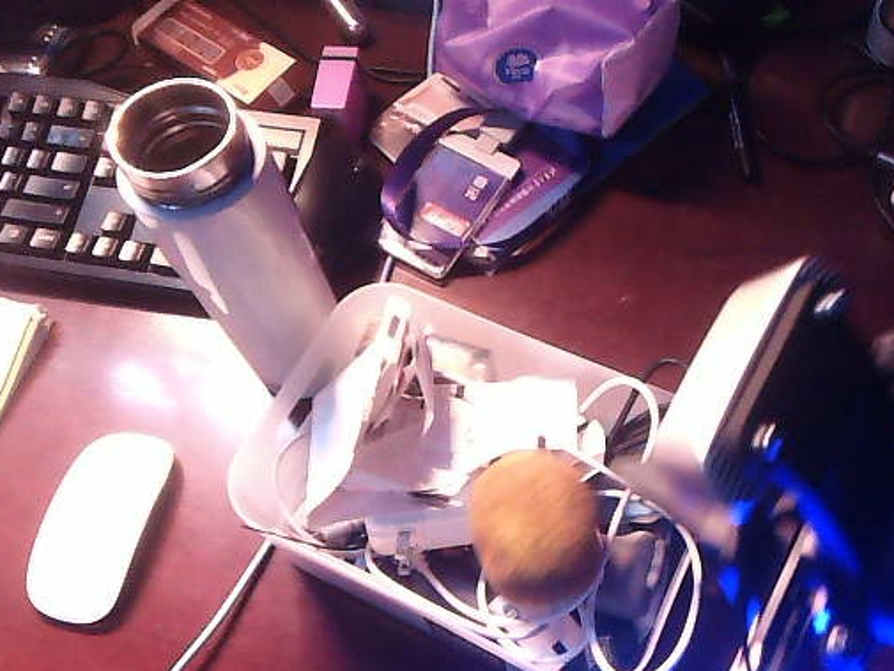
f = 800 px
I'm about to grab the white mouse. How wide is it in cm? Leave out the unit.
6.3
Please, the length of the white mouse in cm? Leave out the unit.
11.7
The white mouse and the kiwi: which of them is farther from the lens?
white mouse
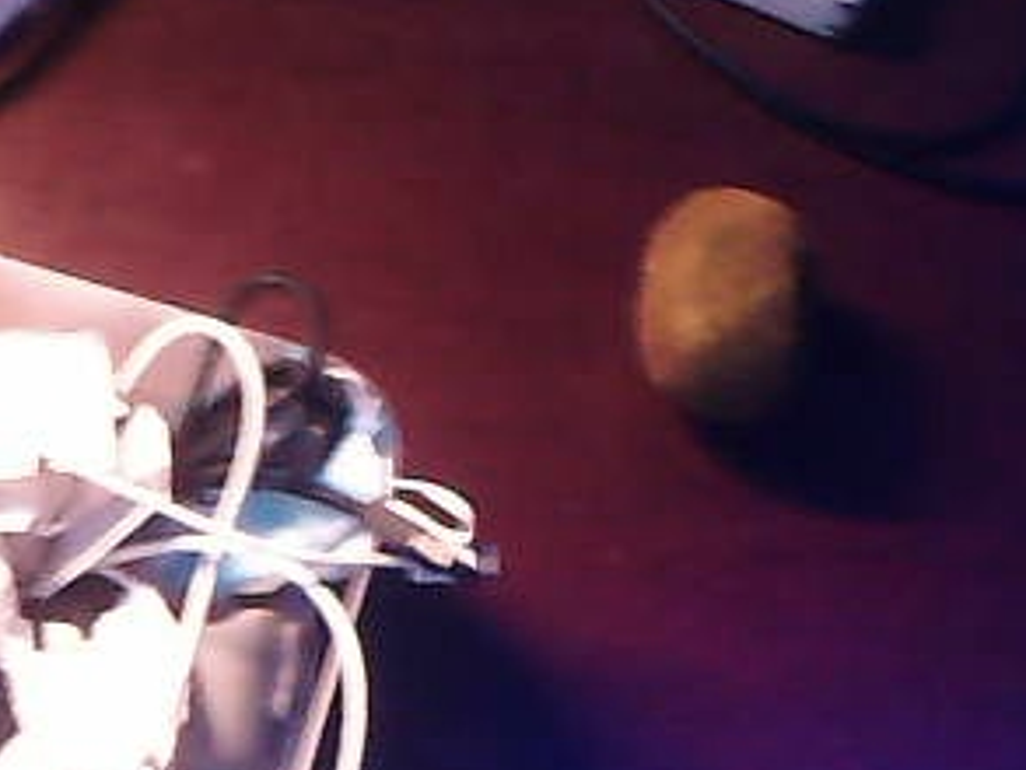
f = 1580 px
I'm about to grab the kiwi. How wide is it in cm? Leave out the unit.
5.1
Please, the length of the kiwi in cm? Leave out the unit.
7.3
